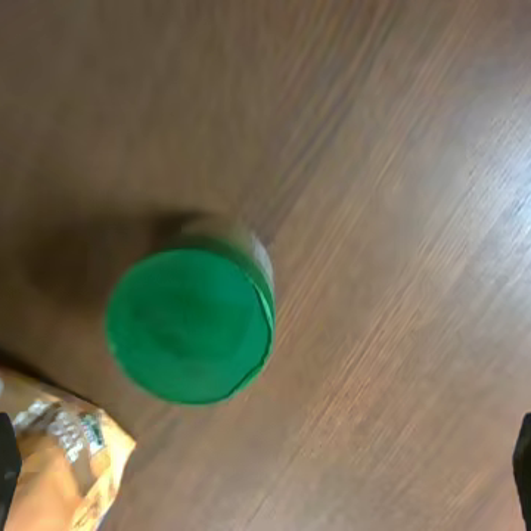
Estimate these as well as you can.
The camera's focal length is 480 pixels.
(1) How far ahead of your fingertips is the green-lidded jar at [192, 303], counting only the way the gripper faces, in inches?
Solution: 3.5 in along the approach axis.
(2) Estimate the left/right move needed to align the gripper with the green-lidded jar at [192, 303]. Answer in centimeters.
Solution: Roughly 3.1 cm left.
